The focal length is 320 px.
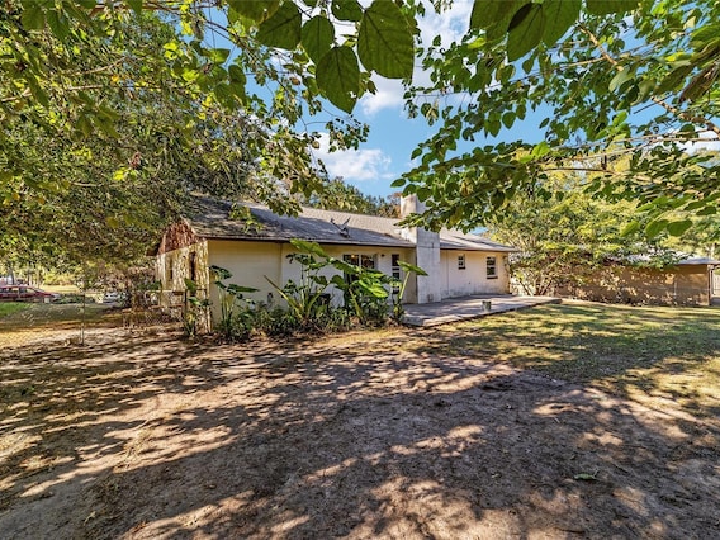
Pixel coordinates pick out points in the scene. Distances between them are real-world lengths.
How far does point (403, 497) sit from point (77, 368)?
290 inches

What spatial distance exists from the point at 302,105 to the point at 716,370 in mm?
8187

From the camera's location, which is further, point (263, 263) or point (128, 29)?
point (263, 263)

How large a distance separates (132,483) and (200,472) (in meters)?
0.59

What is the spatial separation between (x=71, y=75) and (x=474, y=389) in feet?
19.8

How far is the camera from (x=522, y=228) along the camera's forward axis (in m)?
19.1

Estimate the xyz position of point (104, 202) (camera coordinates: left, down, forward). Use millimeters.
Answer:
(5446, -1441, 6706)

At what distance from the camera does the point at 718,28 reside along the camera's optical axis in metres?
1.48

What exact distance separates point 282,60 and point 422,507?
3888mm

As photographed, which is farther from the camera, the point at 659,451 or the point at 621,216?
the point at 621,216

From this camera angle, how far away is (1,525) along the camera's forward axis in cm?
246

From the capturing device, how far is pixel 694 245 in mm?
27025

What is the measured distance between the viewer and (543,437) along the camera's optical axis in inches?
144

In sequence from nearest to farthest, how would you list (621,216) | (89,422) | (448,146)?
(448,146)
(89,422)
(621,216)

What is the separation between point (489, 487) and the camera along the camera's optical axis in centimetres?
287

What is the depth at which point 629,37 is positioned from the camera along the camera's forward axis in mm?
2767

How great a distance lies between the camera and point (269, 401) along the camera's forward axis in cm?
479

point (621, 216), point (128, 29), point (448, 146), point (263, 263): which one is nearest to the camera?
point (448, 146)

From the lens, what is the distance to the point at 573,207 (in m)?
17.0

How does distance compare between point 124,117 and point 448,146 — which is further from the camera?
point 124,117

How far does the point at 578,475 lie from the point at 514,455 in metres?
0.53

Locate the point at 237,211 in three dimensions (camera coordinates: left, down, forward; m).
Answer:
(2.37, -1.13, 6.16)

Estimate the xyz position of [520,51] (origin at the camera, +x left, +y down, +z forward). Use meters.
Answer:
(-0.41, -0.57, 0.86)
